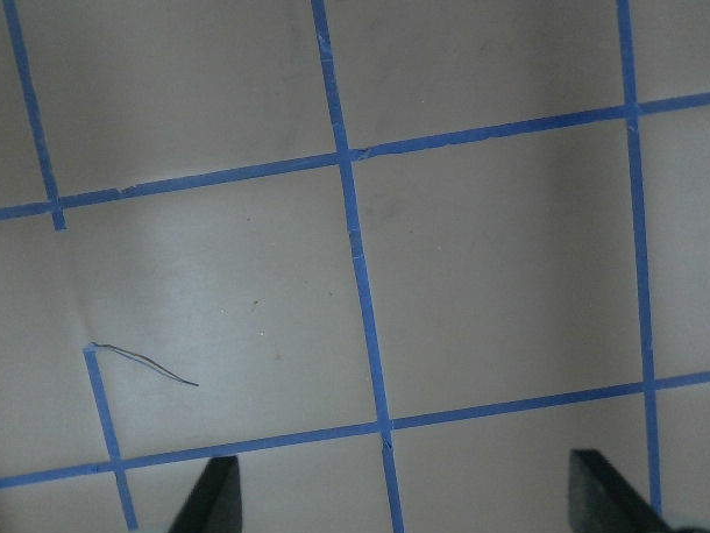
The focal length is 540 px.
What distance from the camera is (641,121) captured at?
44.2cm

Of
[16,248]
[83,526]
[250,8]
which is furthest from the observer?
[83,526]

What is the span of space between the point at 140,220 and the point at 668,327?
465 mm

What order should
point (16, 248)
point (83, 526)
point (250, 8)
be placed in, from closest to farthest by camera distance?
1. point (250, 8)
2. point (16, 248)
3. point (83, 526)

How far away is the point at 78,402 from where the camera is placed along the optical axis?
19.13 inches

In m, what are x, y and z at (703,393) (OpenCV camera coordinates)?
(0.312, 0.114, 0.479)

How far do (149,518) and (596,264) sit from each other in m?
0.465

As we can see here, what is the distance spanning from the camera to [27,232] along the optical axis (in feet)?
1.514

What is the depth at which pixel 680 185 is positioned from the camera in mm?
450

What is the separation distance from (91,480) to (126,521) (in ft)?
0.169

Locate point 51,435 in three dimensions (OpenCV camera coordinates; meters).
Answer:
(-0.275, 0.154, 0.492)

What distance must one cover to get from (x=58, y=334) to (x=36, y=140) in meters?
0.166

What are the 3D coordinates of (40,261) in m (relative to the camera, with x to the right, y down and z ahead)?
(-0.269, -0.004, 0.465)

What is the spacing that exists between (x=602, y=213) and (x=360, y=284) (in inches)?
8.38

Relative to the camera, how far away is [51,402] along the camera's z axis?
48.6 cm

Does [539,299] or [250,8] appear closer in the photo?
[250,8]

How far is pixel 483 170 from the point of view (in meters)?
0.449

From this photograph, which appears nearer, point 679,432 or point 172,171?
point 172,171

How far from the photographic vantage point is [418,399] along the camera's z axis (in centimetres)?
48.3

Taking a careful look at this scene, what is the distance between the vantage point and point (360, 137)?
44.6cm

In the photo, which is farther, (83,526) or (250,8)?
(83,526)

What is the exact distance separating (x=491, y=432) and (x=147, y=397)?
12.23 inches

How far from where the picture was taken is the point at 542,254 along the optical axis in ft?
1.510
